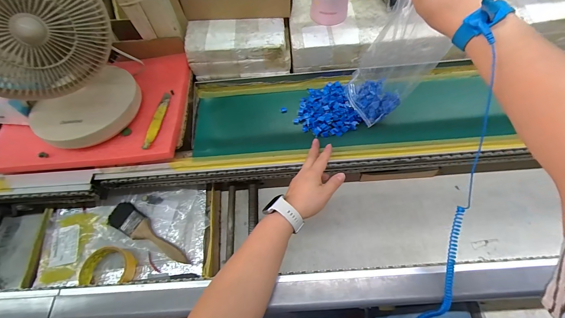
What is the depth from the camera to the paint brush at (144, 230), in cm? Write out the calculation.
Edge pixels: (111, 212), (191, 262)
True size across the view ≈ 18.6 cm
Size in pixels = sqrt((191 - 111)^2 + (262 - 212)^2) = 94 px
Focal length ≈ 270 px
Distance = focal length * true size / size in pixels = 270 * 18.6 / 94 = 53.4 cm
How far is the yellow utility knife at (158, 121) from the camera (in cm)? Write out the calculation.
Edge pixels: (168, 93), (146, 149)
True size across the view ≈ 11.7 cm
Size in pixels = sqrt((168 - 146)^2 + (149 - 93)^2) = 60 px
Distance = focal length * true size / size in pixels = 270 * 11.7 / 60 = 52.6 cm
